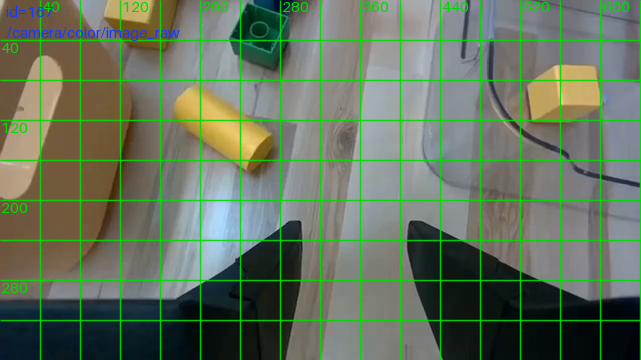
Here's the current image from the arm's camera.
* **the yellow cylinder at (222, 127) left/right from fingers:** 3 inches to the left.
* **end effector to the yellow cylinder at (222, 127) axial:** 4 inches.
